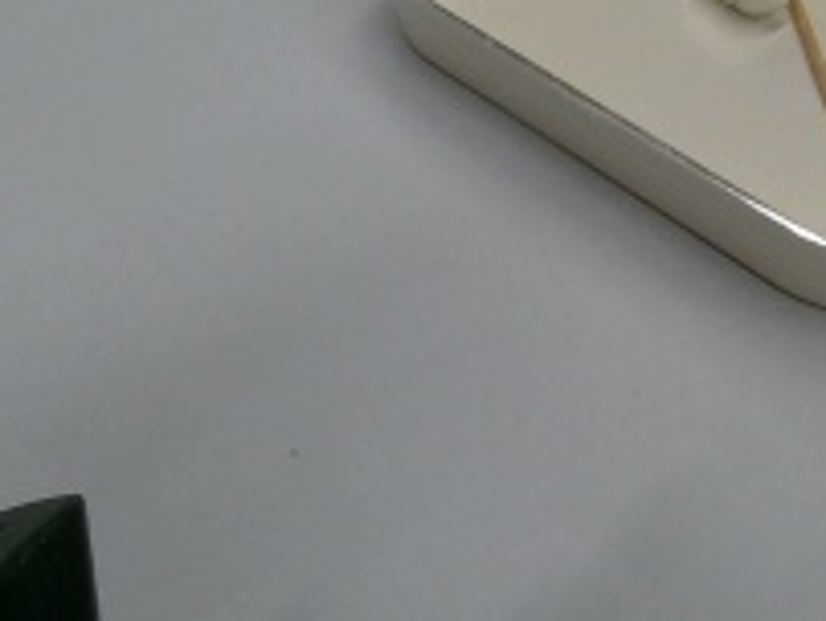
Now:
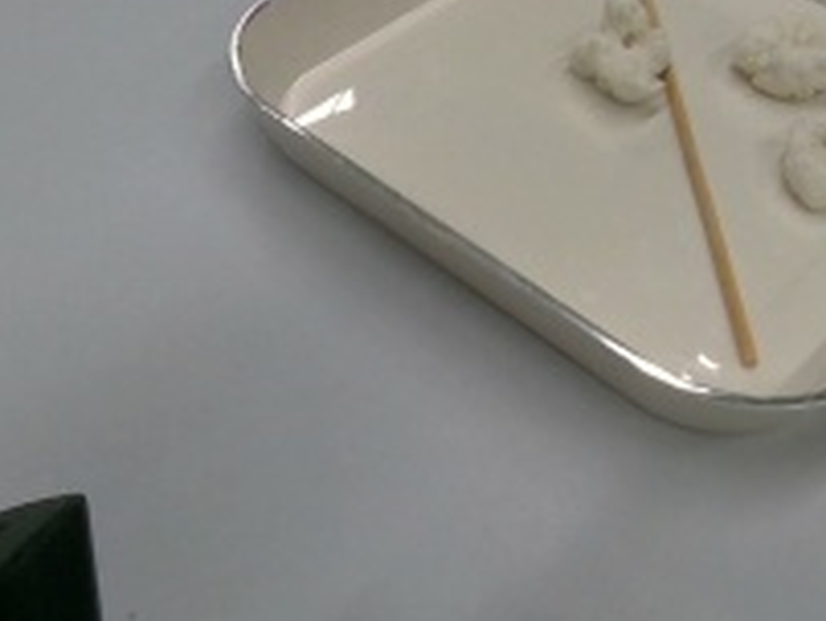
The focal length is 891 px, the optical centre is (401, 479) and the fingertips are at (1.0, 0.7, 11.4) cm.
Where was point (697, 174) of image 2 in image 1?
[825, 82]
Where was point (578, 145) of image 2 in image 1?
[707, 52]
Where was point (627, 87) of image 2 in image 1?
out of view
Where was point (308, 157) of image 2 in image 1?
[450, 44]
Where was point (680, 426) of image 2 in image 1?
[821, 308]
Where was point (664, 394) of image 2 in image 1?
[816, 262]
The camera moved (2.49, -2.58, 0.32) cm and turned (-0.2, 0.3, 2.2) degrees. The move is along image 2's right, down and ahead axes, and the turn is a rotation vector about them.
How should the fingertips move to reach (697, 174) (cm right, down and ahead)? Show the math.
Match in image 1: (825, 82)
Lens distortion: small
With the camera's turn undone = (825, 82) rotated by (0.2, -0.3, -2.2) degrees = (804, 63)
Shift in y = 63 - 174 = -111 px
Pixels from centre = 63 - 479 = -416 px
Depth = (focal length * move down - pixels from centre * move ahead) / shift = (891 * (-2.58) - (-416) * 0.32) / (-111) = (-2298.78 - (-133.12)) / (-111) = -2165.66 / (-111) = 19.5 cm
Right of the camera = (x - centre x) * depth / focal length = (697 - 401) * 19.5 / 891 = 6.5 cm
Down from the camera = (y - centre y) * depth / focal length = (174 - 479) * 19.5 / 891 = -6.7 cm
Offset = (right, down, depth) - fingertips = (6.5, -6.7, 19.5) - (1.0, 0.7, 11.4) = (5.5, -7.4, 8.1) cm
Is that point where the fingertips would close? no
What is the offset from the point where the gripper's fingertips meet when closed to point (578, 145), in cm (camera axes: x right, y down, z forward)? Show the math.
Match in image 1: (707, 52)
Lens distortion: small
With the camera's turn undone = (707, 52) rotated by (0.2, -0.3, -2.2) degrees = (686, 38)
Shift in x = 686 - 578 = 108 px
Pixels from centre = 686 - 401 = 285 px
Depth = (focal length * move right - pixels from centre * move ahead) / shift = (891 * 2.49 - 285 * 0.32) / 108 = (2218.59 - 91.2) / 108 = 2127.39 / 108 = 19.7 cm
Right of the camera = (x - centre x) * depth / focal length = (578 - 401) * 19.7 / 891 = 3.9 cm
Down from the camera = (y - centre y) * depth / focal length = (145 - 479) * 19.7 / 891 = -7.4 cm
Offset = (right, down, depth) - fingertips = (3.9, -7.4, 19.7) - (1.0, 0.7, 11.4) = (2.9, -8.1, 8.3) cm
Is that point where the fingertips would close? no
